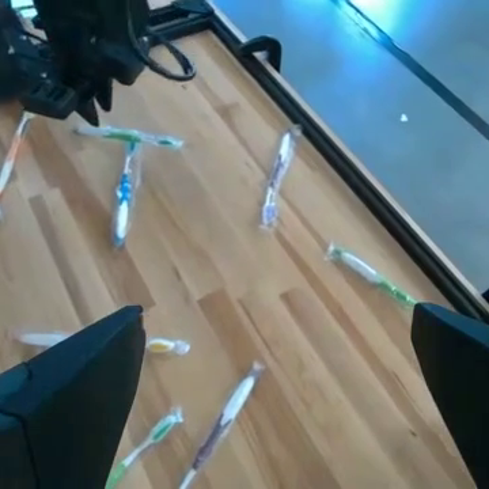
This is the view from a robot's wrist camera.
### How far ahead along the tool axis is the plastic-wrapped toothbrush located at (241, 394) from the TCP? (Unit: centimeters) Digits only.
29.4

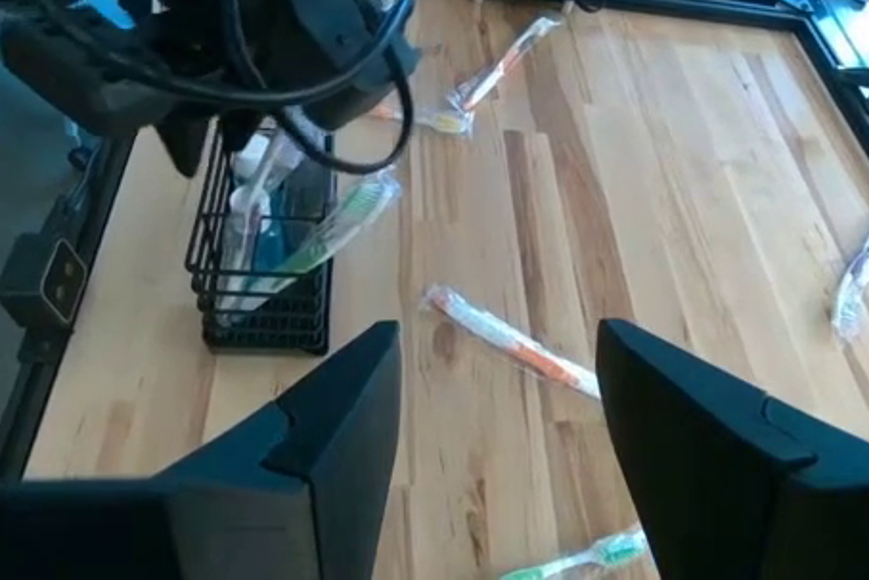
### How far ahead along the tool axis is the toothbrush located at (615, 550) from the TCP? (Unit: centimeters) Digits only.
18.7

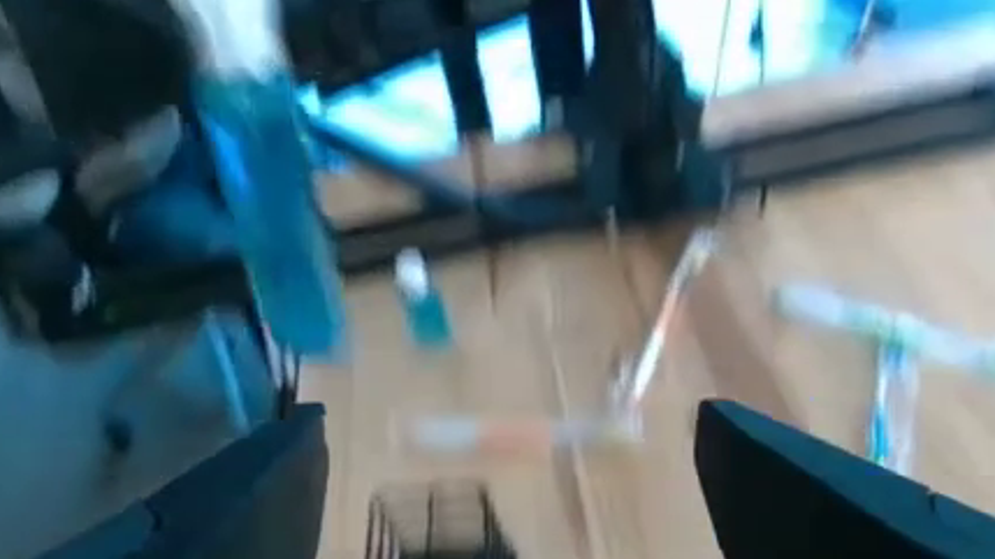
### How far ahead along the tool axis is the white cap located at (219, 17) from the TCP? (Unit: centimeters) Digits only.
7.7

